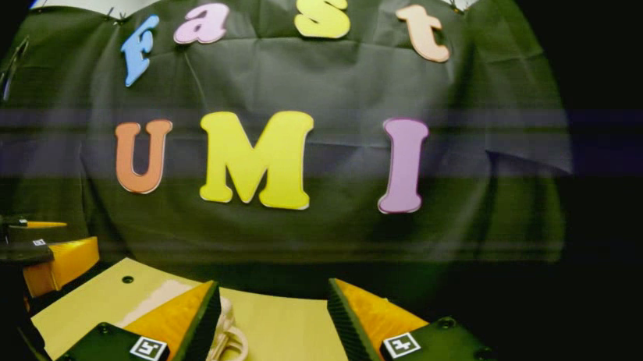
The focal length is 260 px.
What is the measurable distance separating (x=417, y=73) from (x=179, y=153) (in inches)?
35.15

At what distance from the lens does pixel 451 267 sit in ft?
2.68

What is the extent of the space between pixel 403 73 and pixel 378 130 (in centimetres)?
25.4

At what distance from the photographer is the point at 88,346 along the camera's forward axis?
0.04m

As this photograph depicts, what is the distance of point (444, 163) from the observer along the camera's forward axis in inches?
31.44

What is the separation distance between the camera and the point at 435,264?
0.81 metres

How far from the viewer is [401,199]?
77.9cm

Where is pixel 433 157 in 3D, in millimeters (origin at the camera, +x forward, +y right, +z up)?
(788, 371, 89)

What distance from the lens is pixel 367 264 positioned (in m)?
0.81

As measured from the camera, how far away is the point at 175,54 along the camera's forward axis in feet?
2.64

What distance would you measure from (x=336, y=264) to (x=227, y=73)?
0.82m

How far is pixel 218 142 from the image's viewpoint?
2.580 feet

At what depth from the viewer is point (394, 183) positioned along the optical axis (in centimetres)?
77.7

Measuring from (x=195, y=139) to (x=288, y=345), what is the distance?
808 mm

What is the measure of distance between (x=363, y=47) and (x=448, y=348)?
0.92m

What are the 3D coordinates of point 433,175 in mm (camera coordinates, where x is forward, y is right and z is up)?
(797, 374, 25)

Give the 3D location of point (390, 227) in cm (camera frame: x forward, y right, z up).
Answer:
(80.0, 22.9, -16.3)

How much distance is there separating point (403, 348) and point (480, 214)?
3.075 feet
